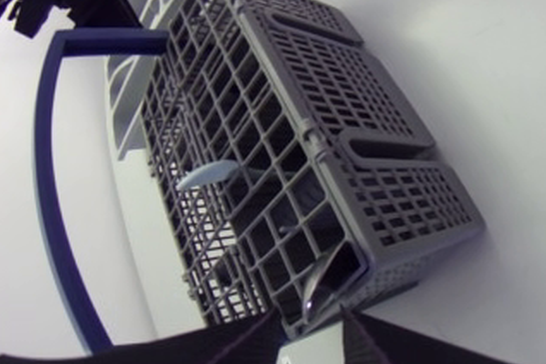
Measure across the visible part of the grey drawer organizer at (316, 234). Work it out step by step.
Physical span ≈ 17.7 cm
Opposite edges: (168, 213), (387, 74)
Span in the image = sqrt((387 - 168)^2 + (213 - 74)^2) = 259 px
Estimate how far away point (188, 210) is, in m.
0.239
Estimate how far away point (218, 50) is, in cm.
20.3
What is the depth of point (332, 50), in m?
0.229
